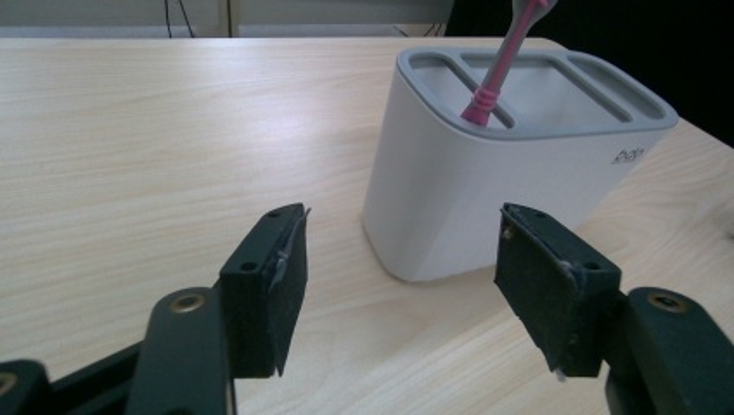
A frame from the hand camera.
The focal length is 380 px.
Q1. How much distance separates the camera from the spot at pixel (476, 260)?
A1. around 22.5 cm

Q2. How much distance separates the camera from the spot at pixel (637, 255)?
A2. around 28.8 cm

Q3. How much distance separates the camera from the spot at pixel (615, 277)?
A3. around 6.8 cm

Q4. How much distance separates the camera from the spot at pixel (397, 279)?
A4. around 22.6 cm

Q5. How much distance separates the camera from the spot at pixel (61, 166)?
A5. around 23.3 cm

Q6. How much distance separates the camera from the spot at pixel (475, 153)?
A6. around 14.8 cm

